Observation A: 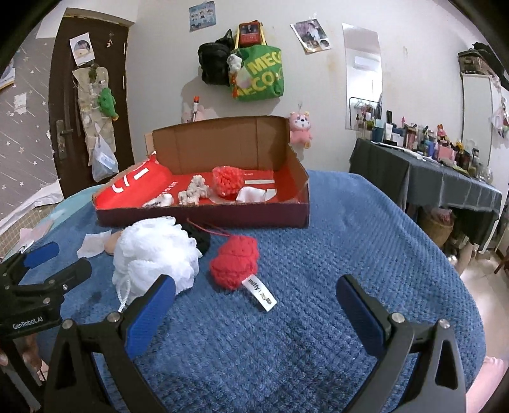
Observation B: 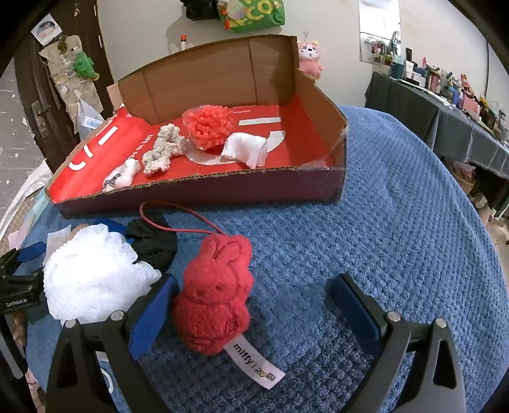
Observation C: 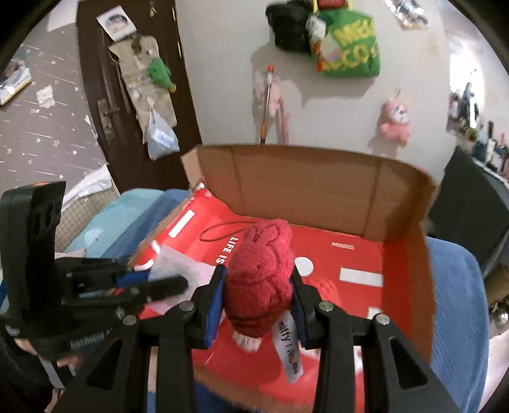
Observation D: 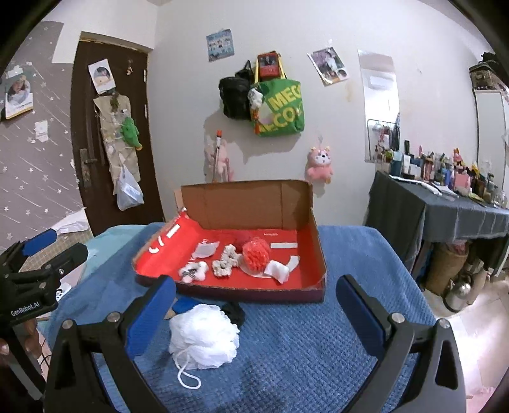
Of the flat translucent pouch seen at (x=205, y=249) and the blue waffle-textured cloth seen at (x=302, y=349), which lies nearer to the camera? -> the blue waffle-textured cloth
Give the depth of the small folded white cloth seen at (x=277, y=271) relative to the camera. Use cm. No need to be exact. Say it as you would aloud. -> thirty-four centimetres
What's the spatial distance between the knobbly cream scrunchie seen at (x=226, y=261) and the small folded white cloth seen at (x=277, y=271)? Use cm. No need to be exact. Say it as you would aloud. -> ten centimetres
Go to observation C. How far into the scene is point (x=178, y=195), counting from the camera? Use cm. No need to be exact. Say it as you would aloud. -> forty-five centimetres
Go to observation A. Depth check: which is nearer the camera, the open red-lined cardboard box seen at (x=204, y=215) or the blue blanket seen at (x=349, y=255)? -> the blue blanket
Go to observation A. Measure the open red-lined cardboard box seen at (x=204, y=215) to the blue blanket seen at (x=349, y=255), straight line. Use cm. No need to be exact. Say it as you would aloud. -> nineteen centimetres
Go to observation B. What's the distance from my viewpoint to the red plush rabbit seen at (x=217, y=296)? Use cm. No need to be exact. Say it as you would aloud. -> nine centimetres
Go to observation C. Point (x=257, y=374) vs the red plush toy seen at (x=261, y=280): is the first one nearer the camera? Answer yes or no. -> no
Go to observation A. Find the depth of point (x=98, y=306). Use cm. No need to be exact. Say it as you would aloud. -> fourteen centimetres
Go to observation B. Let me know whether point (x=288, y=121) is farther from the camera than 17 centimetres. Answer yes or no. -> yes
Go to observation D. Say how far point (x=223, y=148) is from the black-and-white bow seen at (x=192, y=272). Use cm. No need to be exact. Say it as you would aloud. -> one hundred thirteen centimetres
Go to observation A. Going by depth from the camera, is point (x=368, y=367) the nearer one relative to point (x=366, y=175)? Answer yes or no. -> yes
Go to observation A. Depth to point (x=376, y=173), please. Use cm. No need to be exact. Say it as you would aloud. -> ninety-one centimetres
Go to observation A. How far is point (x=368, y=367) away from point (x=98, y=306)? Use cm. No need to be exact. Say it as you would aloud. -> twenty-six centimetres
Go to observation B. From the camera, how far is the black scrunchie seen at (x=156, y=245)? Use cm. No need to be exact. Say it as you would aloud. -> twelve centimetres
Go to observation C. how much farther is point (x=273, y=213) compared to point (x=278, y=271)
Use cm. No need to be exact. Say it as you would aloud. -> twenty-three centimetres
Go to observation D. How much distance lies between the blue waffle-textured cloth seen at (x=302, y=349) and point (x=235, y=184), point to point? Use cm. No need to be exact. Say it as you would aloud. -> forty centimetres
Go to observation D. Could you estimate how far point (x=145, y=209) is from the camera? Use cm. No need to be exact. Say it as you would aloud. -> one hundred forty-eight centimetres
